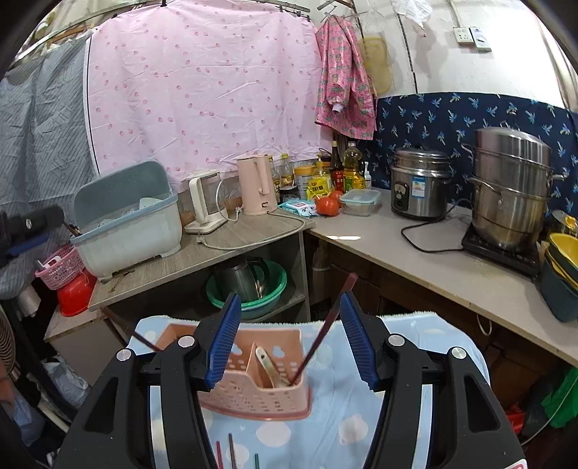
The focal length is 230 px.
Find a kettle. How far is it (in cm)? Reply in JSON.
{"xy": [255, 179], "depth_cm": 85.7}
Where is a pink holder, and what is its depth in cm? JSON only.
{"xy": [241, 394], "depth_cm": 22.3}
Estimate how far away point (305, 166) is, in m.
1.014
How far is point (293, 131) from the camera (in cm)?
107.7
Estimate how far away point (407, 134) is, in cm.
88.9
